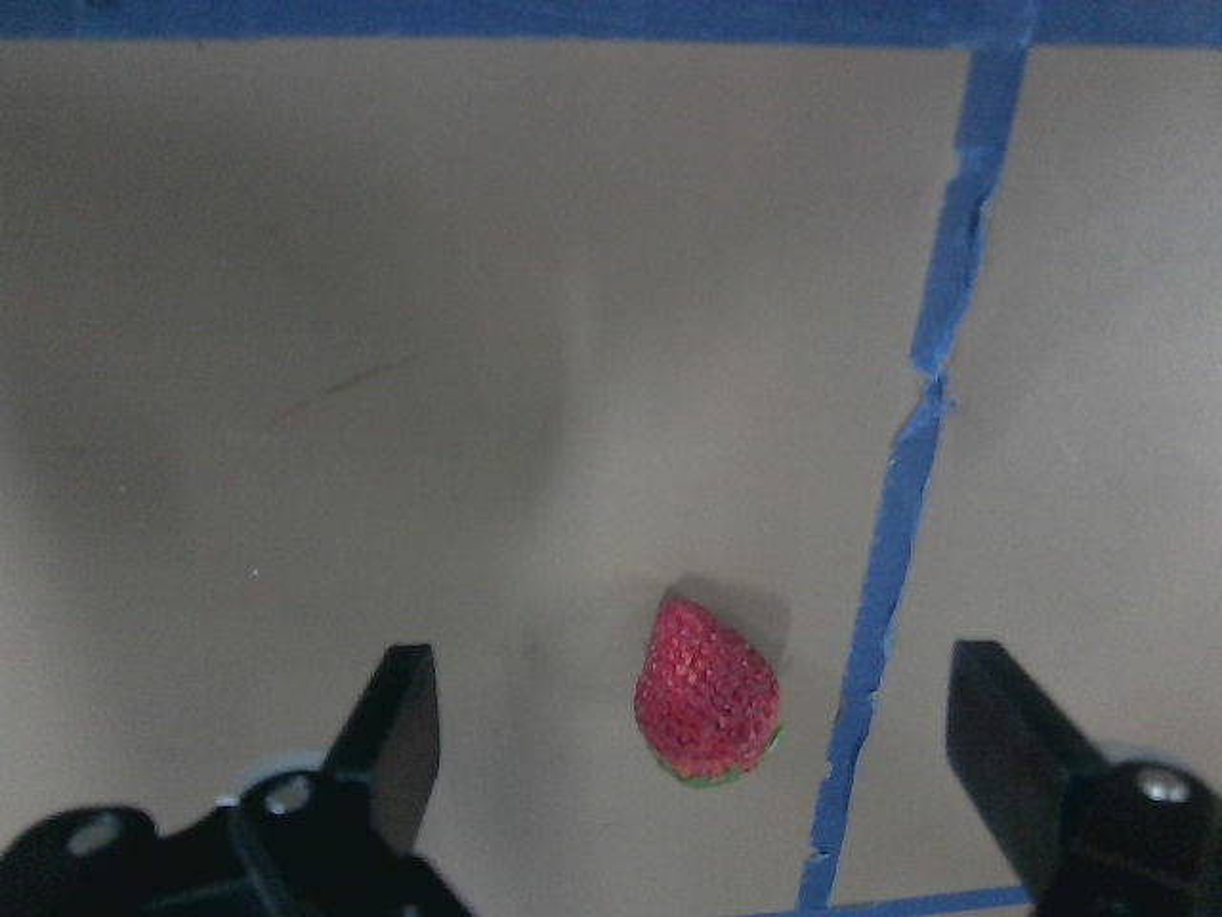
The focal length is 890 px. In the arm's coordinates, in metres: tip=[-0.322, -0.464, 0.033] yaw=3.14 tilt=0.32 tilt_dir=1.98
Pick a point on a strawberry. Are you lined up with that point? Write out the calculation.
Strawberry: at (707, 688)
Where the gripper would land: (662, 566)
Error right in the picture ~ 0.006 m
Error up in the picture ~ -0.017 m
Picture right, in the arm's axes = (cos(yaw), sin(yaw)) = (cos(3.14), sin(3.14)) = (-1.000, 0.002)
Picture up, in the arm's axes = (-sin(yaw), cos(yaw)) = (-0.002, -1.000)
Move = error right * picture right + error up * picture up = 0.006 * (-1.000, 0.002) + (-0.017) * (-0.002, -1.000) = (-0.006, 0.017) m
New position = tip + move = (-0.322, -0.464) + (-0.006, 0.017) = (-0.328, -0.447) m
Length of the move = sqrt((-0.006)**2 + 0.017**2) = 0.018 m
Lined up (within 0.02 m)? 0.018 < 0.02, so yes
